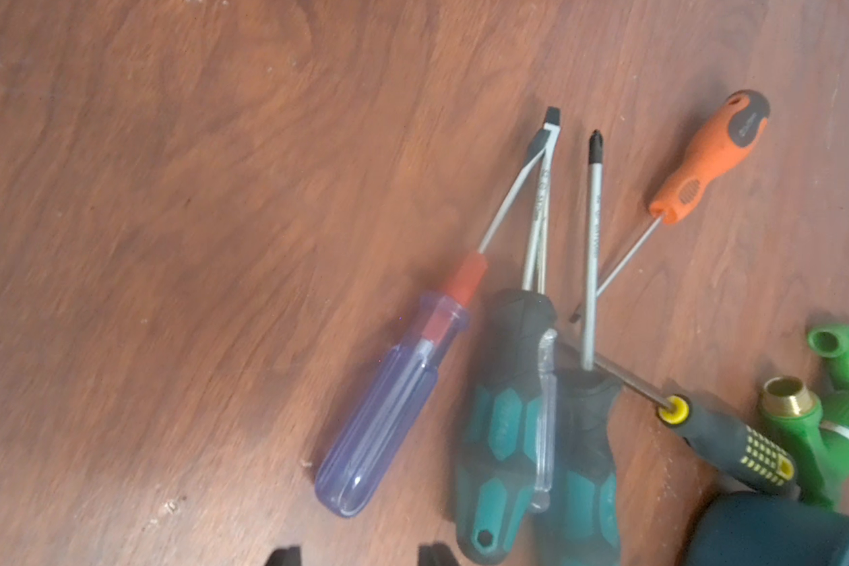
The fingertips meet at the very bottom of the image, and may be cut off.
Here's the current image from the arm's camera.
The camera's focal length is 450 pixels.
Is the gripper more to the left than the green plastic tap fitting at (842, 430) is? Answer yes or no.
Yes.
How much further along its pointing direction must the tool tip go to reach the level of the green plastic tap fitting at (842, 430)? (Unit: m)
0.163 m.
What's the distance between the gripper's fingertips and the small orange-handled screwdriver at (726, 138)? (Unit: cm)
26.4 cm.
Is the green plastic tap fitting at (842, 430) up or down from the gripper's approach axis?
Down.
